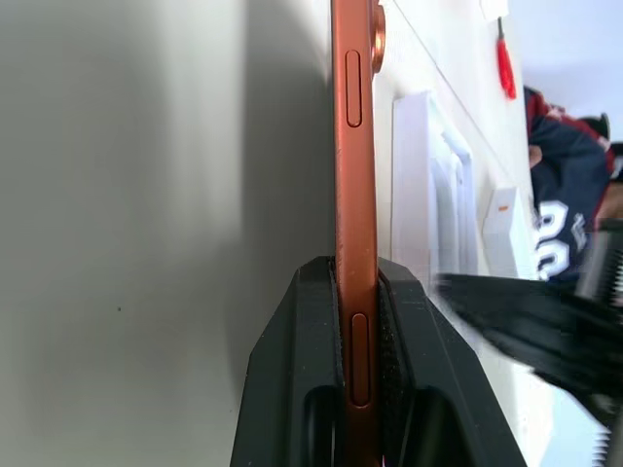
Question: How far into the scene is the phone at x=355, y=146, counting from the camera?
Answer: 3.2 inches

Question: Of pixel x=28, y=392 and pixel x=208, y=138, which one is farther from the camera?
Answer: Pixel x=208, y=138

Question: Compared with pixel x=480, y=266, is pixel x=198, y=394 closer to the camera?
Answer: Yes

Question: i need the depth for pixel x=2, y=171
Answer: 2.8 inches

